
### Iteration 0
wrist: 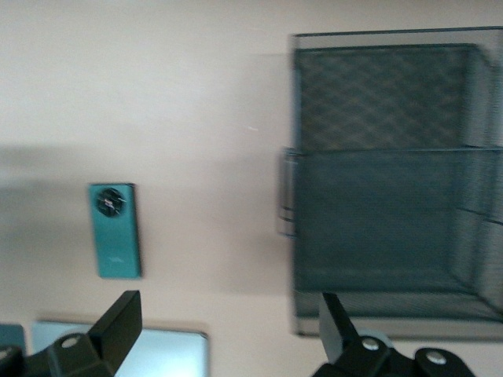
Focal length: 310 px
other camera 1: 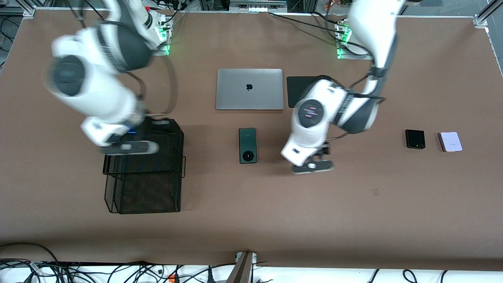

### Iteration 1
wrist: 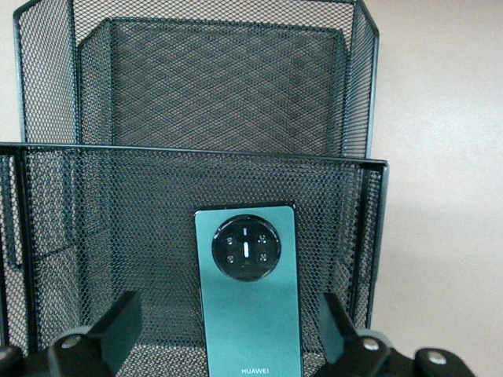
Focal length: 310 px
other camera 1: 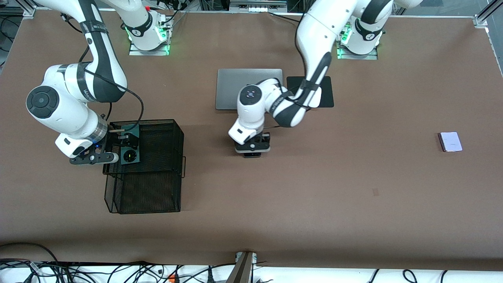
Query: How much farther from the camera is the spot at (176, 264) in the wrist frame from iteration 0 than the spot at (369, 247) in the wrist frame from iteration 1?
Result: 28.0cm
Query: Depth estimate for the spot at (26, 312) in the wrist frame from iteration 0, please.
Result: 52.0cm
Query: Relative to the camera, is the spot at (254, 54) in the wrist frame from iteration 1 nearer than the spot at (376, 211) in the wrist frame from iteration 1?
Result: no
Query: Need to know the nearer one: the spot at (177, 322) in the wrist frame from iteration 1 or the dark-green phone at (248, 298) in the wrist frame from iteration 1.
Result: the dark-green phone at (248, 298) in the wrist frame from iteration 1
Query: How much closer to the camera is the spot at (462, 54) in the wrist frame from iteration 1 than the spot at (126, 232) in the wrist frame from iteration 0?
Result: 15.0cm
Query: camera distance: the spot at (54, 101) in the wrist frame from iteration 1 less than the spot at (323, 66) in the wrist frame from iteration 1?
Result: yes
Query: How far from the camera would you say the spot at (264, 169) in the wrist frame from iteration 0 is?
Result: 44.9cm
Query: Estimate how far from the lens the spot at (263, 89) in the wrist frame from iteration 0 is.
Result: 43.1cm
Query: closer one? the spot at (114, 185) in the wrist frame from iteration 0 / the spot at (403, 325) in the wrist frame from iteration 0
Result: the spot at (403, 325) in the wrist frame from iteration 0
